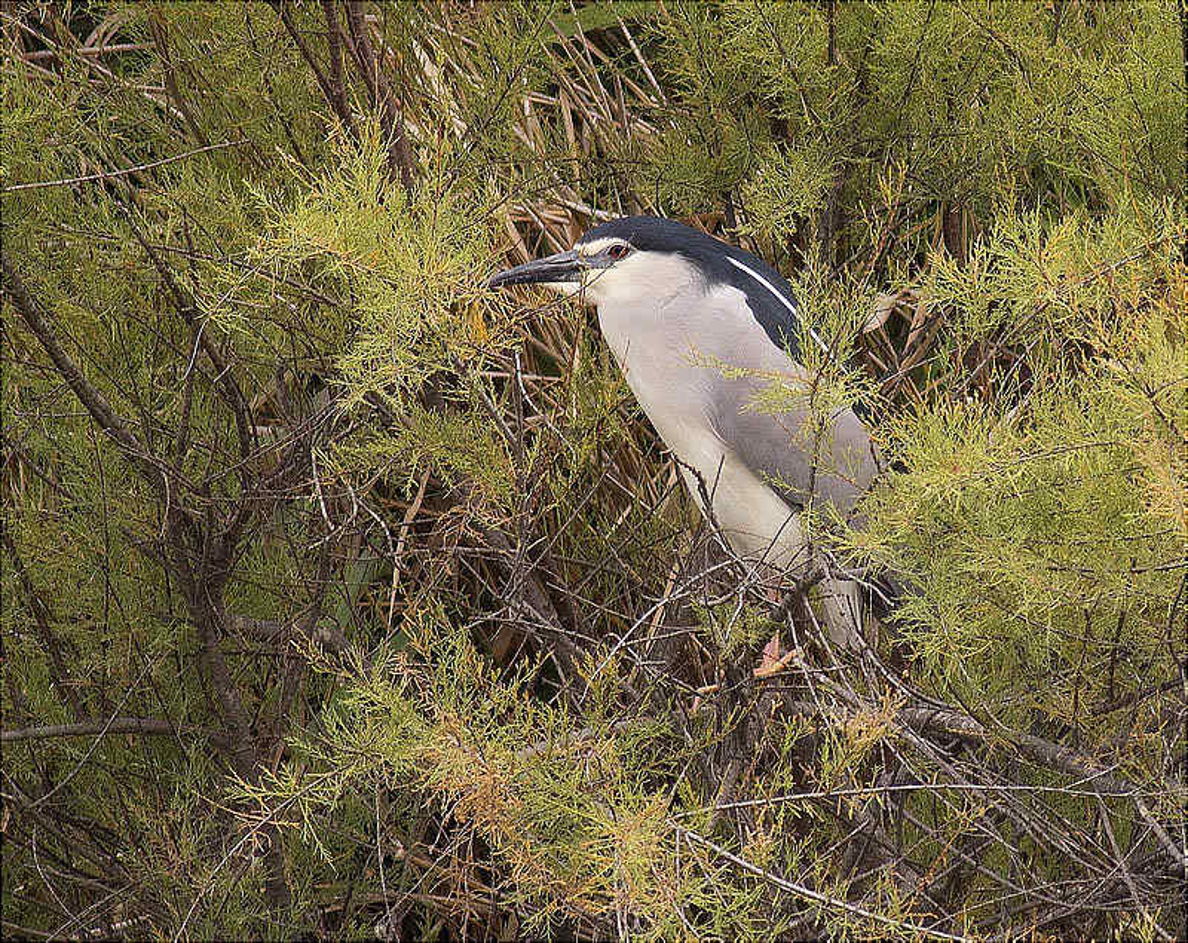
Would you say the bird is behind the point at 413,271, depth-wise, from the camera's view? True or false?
true
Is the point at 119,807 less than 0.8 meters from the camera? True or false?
false
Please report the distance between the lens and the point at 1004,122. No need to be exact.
1.3 meters
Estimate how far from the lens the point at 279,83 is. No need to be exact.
1.3 meters
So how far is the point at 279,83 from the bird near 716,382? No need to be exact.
0.4 meters
